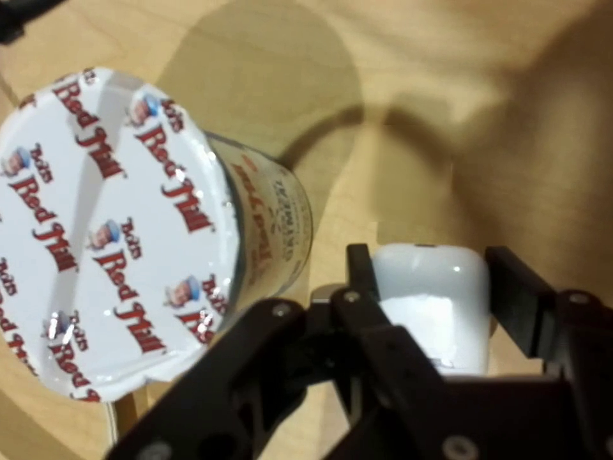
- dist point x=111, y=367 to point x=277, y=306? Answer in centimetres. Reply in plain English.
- Measured in 3D, the distance from point x=111, y=367 to point x=277, y=306 is 5.7 cm.
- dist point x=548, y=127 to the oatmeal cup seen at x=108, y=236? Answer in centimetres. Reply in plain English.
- Measured in 3D, the distance from point x=548, y=127 to the oatmeal cup seen at x=108, y=236 is 15.5 cm.
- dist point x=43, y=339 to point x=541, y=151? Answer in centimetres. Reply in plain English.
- Measured in 3D, the distance from point x=43, y=339 to point x=541, y=151 is 18.0 cm.
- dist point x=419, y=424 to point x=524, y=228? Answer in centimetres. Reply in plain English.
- Measured in 3D, the distance from point x=419, y=424 to point x=524, y=228 is 12.4 cm.
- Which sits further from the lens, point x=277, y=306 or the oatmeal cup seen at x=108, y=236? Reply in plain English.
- From the camera's viewpoint, the farther of the oatmeal cup seen at x=108, y=236 and point x=277, y=306 is the oatmeal cup seen at x=108, y=236.
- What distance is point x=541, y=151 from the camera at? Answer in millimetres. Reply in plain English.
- Point x=541, y=151 appears at a camera distance of 169 mm.
